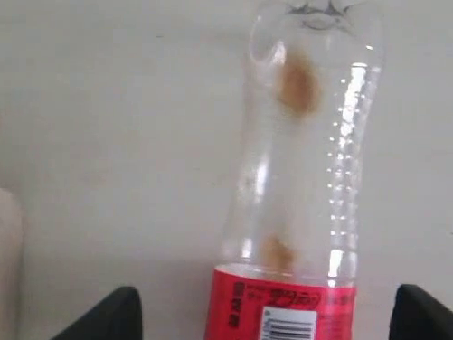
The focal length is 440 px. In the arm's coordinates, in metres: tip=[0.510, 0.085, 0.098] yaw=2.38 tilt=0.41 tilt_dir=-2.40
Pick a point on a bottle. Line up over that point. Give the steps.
Bottle: at (290, 271)
Spot straight below the gripper: (263, 290)
Gap right in the picture ≈ 0.016 m
Gap up in the picture ≈ 0.001 m
Picture right, in the arm's axes = (cos(yaw), sin(yaw)) = (cos(2.38), sin(2.38)) = (-0.724, 0.690)
Picture up, in the arm's axes = (-sin(yaw), cos(yaw)) = (-0.690, -0.724)
Move = gap right * picture right + gap up * picture up = 0.016 * (-0.724, 0.690) + 0.001 * (-0.690, -0.724) = (-0.012, 0.010) m
Goal = tip + move = (0.510, 0.085) + (-0.012, 0.010) = (0.498, 0.095) m
Length of the move = sqrt((-0.012)^2 + 0.010^2) = 0.016 m
Lined up already (within 0.02 m)? 0.016 < 0.02, so yes
